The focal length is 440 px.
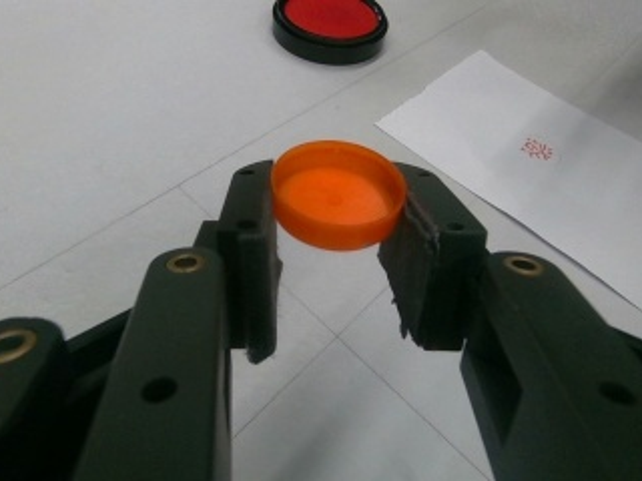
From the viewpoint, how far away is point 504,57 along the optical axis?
0.917ft

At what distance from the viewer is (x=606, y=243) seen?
0.198m

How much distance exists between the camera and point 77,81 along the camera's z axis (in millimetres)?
212

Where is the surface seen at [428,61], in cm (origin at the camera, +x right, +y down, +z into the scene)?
(6.4, -10.8, 26.5)

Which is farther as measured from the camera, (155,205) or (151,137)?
(151,137)

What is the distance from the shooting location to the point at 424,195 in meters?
0.092

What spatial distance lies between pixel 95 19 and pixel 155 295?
0.247m

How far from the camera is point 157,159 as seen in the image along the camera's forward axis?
0.190 metres

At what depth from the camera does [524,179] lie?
0.706 ft

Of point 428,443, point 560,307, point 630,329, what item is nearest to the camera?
point 560,307

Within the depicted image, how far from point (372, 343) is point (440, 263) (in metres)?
0.081

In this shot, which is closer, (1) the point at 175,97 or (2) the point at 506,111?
(1) the point at 175,97

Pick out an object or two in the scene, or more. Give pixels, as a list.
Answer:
- orange cap (338,193)

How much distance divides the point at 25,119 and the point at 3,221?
0.195 feet

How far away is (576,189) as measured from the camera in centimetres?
21.7

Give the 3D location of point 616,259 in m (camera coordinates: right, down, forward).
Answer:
(0.128, 0.008, 0.193)

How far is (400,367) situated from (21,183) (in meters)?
0.166

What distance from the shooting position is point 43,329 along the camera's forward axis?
0.059 m
